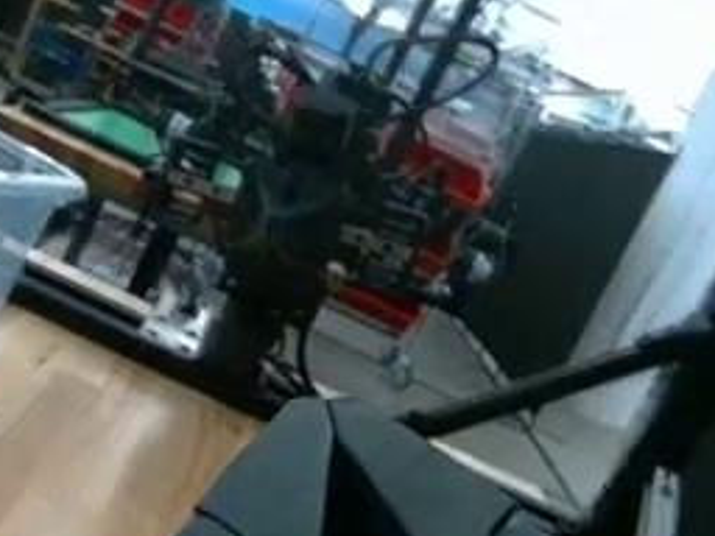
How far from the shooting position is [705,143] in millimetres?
4404

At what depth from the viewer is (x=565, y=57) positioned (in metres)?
5.06

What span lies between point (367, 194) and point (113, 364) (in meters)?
0.26

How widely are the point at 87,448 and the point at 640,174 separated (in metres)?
4.28

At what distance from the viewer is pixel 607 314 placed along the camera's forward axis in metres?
4.47

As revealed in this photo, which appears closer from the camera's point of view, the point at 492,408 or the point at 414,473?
the point at 414,473

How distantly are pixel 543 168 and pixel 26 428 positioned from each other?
463.9 centimetres

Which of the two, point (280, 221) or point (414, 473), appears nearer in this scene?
point (414, 473)

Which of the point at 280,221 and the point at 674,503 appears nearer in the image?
the point at 280,221

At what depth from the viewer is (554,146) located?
16.286 feet

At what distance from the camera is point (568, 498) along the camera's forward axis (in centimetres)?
95.7

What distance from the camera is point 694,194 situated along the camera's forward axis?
440.1 centimetres

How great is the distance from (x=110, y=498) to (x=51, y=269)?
0.36 m

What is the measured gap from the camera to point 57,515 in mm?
474

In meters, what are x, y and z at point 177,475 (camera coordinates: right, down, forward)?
(-0.122, 0.140, 0.596)

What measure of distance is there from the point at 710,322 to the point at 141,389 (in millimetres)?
482

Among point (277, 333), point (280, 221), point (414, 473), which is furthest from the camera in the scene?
point (277, 333)

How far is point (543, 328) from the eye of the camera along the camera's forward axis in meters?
4.72

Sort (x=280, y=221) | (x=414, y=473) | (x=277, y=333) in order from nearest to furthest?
(x=414, y=473), (x=280, y=221), (x=277, y=333)

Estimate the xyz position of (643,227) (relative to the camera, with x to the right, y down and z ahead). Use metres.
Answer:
(1.328, -0.188, 4.432)

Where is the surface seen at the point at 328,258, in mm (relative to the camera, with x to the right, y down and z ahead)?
(-21, -6, 598)

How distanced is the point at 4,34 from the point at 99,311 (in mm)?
4603

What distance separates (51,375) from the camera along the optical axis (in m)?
0.64
